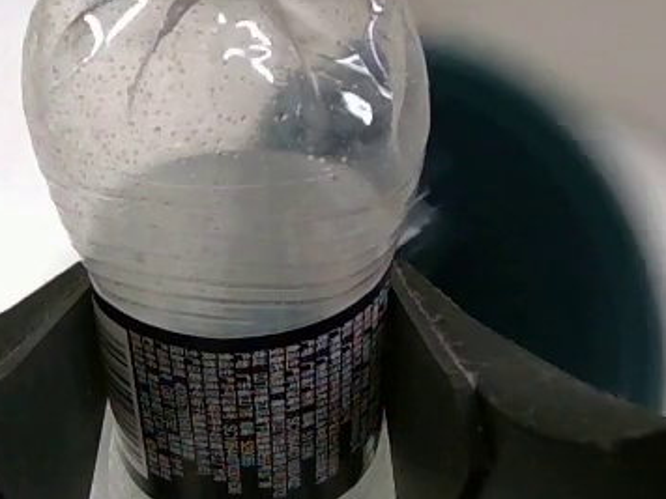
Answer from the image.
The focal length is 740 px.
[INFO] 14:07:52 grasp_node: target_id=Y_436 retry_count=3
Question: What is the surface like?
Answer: A pale, plain surface.

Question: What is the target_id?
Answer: The target_id is Y_436.

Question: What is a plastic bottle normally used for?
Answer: It is normally used for holding liquids such as drinks.

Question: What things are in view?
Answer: A clear plastic bottle with a dark label, a dark teal round object, and the dark gripper fingers.

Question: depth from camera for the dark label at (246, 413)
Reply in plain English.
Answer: It's 11.9 cm away.

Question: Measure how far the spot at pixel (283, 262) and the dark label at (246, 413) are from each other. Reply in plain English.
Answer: 2.7 cm or so.

